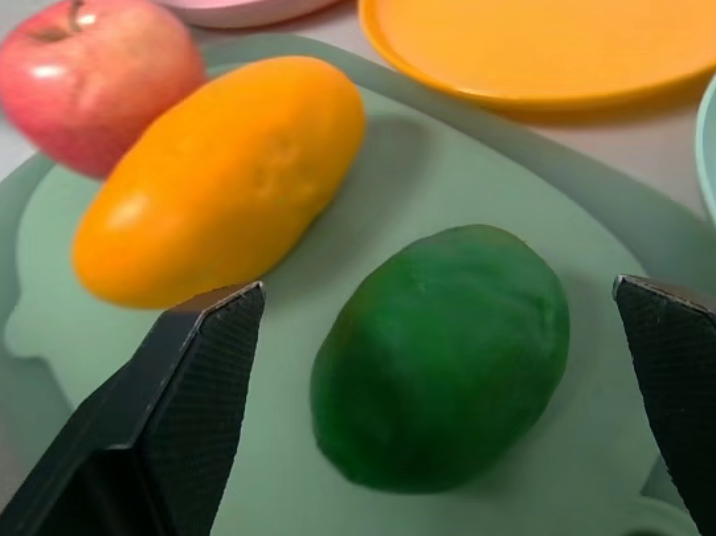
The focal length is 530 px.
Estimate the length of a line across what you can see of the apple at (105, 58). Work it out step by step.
Physical size ≈ 7.4 cm
Endpoints: (25, 136), (160, 6)
Size in the image = √((160 − 25)² + (136 − 6)²) = 187 px
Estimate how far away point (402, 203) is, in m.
0.195
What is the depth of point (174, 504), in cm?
6.2
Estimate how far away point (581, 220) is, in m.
0.174
